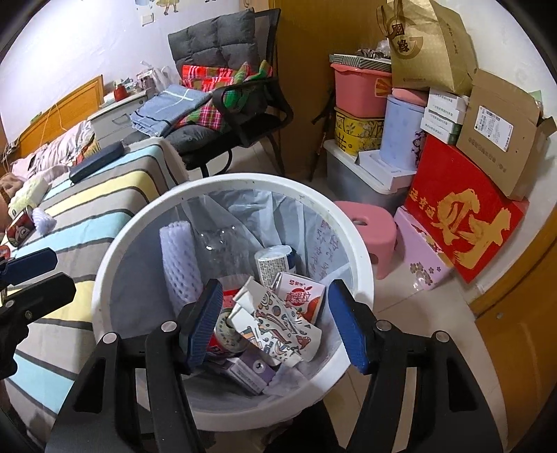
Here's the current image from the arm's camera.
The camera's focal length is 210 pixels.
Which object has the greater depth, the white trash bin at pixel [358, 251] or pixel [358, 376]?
Pixel [358, 376].

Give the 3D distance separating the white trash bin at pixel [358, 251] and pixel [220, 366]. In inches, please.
6.9 in.

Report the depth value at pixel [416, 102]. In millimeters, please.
485 mm.

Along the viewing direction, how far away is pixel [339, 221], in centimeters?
17.8 cm.

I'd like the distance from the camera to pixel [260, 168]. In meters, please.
1.207 m.

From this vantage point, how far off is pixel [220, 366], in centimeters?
18.5 cm.

